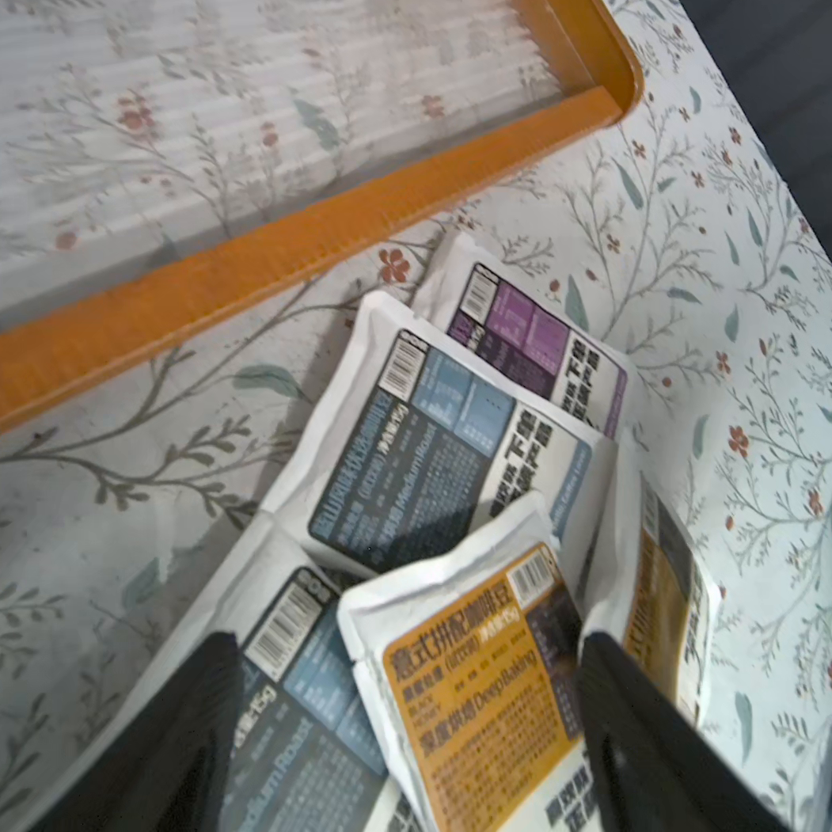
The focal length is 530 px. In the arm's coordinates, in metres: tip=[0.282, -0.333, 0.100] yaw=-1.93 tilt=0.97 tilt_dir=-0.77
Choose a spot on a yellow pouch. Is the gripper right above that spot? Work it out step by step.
Yellow pouch: at (469, 704)
Going straight down, the gripper lands at: (273, 629)
Offset right in the picture: about 0.059 m
Offset up in the picture: about -0.020 m
Picture right, in the arm's axes = (cos(yaw), sin(yaw)) = (cos(-1.93), sin(-1.93)) = (-0.352, -0.936)
Picture up, in the arm's axes = (-sin(yaw), cos(yaw)) = (0.936, -0.352)
Move = offset right * picture right + offset up * picture up = 0.059 * (-0.352, -0.936) + (-0.020) * (0.936, -0.352) = (-0.039, -0.048) m
Goal = tip + move = (0.282, -0.333) + (-0.039, -0.048) = (0.243, -0.381) m
Length of the move = sqrt((-0.039)^2 + (-0.048)^2) = 0.062 m
Lined up (within 0.02 m)? 0.062 >= 0.02, so no
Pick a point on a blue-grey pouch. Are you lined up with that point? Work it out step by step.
Blue-grey pouch: at (435, 451)
Going straight down, the gripper lands at: (273, 629)
Offset right in the picture: about 0.054 m
Offset up in the picture: about 0.055 m
Picture right, in the arm's axes = (cos(yaw), sin(yaw)) = (cos(-1.93), sin(-1.93)) = (-0.352, -0.936)
Picture up, in the arm's axes = (-sin(yaw), cos(yaw)) = (0.936, -0.352)
Move = offset right * picture right + offset up * picture up = 0.054 * (-0.352, -0.936) + 0.055 * (0.936, -0.352) = (0.032, -0.070) m
Goal = tip + move = (0.282, -0.333) + (0.032, -0.070) = (0.314, -0.403) m
Length of the move = sqrt(0.032^2 + (-0.070)^2) = 0.077 m
Lined up (within 0.02 m)? 0.077 >= 0.02, so no
